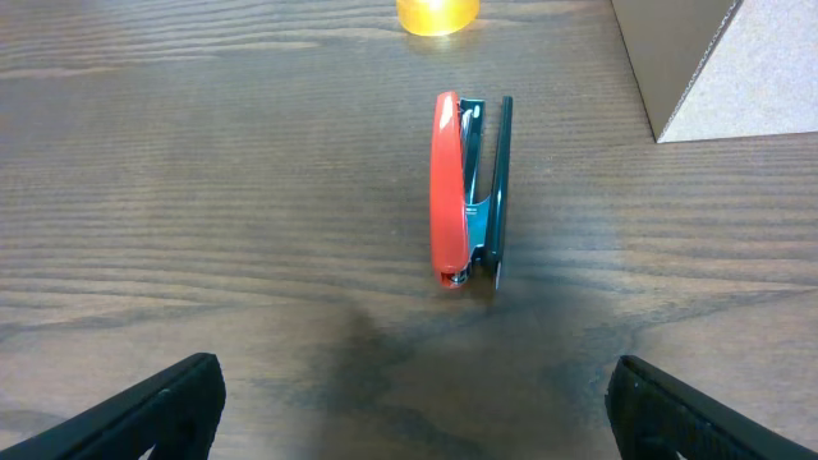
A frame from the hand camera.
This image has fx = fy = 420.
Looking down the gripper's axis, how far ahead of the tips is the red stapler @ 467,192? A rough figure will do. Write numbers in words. Eleven centimetres
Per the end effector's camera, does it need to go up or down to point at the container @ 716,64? Up
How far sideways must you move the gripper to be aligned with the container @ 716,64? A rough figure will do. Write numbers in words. Twelve centimetres to the right
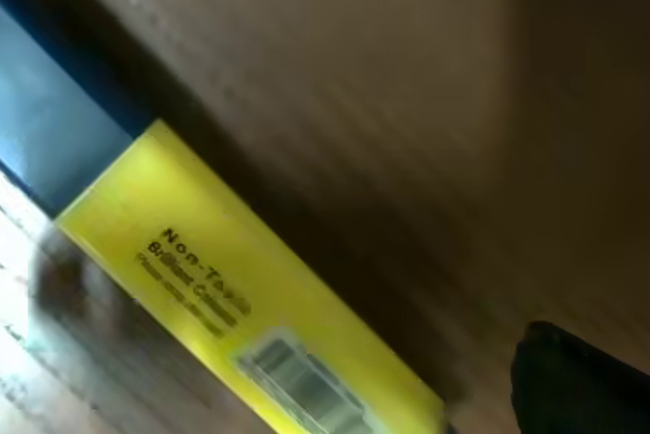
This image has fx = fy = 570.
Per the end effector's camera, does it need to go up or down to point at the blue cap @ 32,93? Up
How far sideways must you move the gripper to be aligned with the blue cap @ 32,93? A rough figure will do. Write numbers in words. Three centimetres to the left
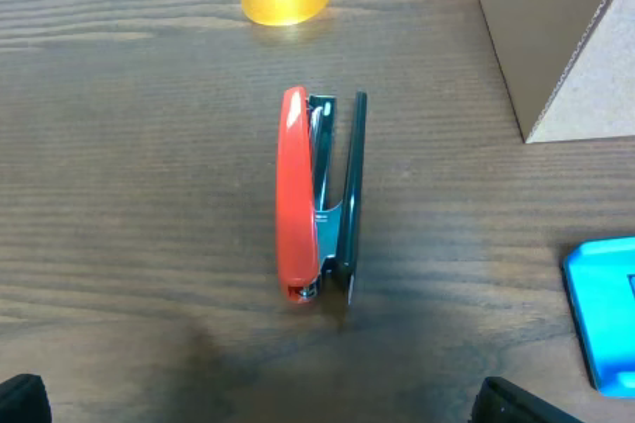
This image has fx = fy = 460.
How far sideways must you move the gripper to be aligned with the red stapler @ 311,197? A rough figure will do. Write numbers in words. Two centimetres to the right
